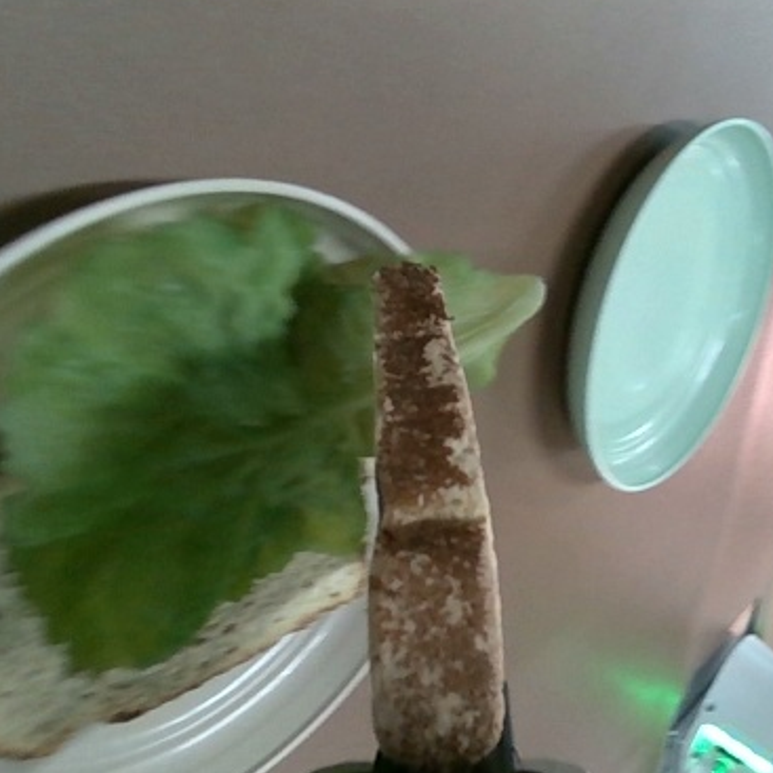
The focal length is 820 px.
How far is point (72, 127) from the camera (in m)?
0.187
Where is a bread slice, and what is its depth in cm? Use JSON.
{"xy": [3, 685], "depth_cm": 20.1}
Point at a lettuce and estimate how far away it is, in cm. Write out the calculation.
Position in the image: (186, 420)
Opposite edges: (160, 657), (209, 217)
Size in pixels = √((209 − 160)² + (657 − 217)²) = 443 px
True size ≈ 10.8 cm
Distance from the camera = focal length × true size / size in pixels = 820 × 10.8 / 443 = 20.0 cm
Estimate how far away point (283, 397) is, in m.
0.218
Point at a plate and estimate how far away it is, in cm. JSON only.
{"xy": [681, 272], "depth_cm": 44.8}
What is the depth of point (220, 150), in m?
0.218
